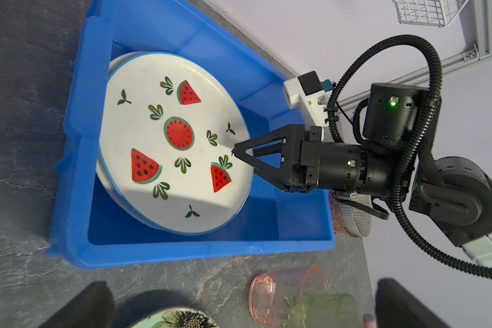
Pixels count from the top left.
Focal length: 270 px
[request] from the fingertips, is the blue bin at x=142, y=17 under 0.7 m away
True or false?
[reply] True
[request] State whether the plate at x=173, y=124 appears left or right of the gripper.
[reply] Easy: left.
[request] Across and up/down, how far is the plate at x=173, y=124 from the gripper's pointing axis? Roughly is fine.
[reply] Go 0.07 m left and 0.03 m down.
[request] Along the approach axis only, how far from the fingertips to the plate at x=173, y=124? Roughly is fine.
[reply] Looks like 0.23 m.
